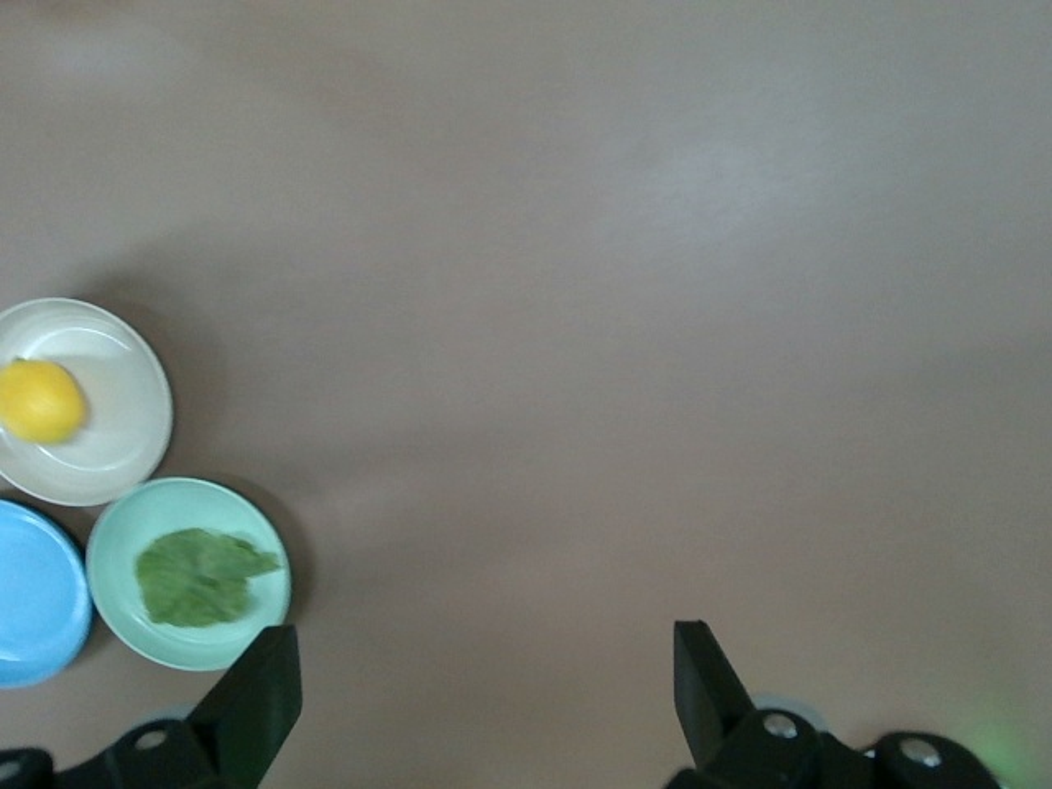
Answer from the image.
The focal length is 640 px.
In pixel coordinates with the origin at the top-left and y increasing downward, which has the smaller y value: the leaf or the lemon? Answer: The lemon.
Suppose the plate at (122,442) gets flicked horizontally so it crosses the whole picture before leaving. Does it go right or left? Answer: Right.
